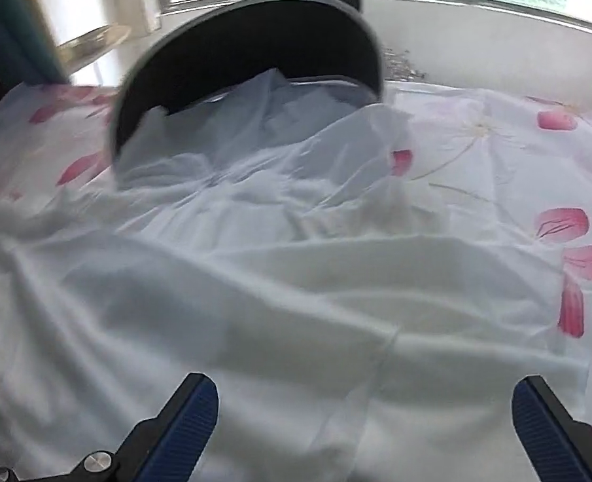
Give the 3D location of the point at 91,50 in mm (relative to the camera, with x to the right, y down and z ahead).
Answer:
(-583, -523, 918)

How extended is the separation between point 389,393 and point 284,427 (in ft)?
0.138

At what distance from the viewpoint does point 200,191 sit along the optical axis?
0.253 metres

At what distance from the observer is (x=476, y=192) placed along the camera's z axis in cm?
24.0

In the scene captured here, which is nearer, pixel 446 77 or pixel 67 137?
pixel 67 137

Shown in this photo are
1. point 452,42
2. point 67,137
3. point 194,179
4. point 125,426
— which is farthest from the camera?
point 452,42

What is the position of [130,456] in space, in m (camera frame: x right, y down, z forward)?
(-0.038, 0.045, 0.073)

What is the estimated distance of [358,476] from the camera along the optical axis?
0.123 meters

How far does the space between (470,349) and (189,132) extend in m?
0.269

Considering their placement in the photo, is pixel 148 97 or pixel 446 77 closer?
pixel 148 97

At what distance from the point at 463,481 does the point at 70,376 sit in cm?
18.5

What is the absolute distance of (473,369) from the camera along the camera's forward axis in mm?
140

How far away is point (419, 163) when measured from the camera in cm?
27.2

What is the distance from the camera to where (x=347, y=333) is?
158 mm

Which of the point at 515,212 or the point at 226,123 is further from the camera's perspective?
the point at 226,123

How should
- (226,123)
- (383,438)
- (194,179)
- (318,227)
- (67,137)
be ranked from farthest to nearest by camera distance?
(67,137) → (226,123) → (194,179) → (318,227) → (383,438)

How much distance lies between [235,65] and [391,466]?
1.152ft

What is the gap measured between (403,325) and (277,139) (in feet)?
0.597

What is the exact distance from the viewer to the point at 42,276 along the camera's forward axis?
0.718 ft

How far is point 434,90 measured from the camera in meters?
0.341

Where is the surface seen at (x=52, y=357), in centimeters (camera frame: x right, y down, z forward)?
(-13.3, 5.7, 18.0)

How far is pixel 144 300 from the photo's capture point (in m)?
0.187
